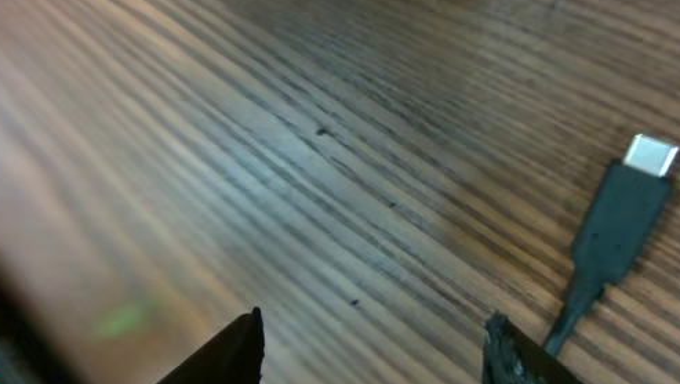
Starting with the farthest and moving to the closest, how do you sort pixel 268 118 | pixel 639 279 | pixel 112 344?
pixel 112 344
pixel 268 118
pixel 639 279

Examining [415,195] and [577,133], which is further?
[415,195]

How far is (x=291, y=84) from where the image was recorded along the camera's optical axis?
0.441 ft

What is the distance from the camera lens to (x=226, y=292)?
6.80 inches

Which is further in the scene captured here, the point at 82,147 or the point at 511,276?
the point at 82,147

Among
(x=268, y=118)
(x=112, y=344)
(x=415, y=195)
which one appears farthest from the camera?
(x=112, y=344)

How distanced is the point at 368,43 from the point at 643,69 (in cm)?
6.4

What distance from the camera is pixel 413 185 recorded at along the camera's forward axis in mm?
119

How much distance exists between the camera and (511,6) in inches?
3.72

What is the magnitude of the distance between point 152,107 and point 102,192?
0.190 ft

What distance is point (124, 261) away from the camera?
0.209m

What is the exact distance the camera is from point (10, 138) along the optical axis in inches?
9.74

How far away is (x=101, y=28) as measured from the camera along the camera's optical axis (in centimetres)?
18.2

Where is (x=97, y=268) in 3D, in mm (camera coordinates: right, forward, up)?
(-116, 225, -36)

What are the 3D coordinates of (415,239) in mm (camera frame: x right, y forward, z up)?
(21, 122, -13)

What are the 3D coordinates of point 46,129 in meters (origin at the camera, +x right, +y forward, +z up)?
(-0.141, 0.224, 0.030)

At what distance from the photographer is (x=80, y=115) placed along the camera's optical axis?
20.4 cm

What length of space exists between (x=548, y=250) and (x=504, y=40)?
1.95 inches

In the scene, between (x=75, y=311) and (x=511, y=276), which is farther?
(x=75, y=311)

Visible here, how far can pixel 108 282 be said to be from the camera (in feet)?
0.728

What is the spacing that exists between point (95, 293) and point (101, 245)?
0.030 metres

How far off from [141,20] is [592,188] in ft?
0.526

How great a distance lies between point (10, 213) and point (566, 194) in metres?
0.293
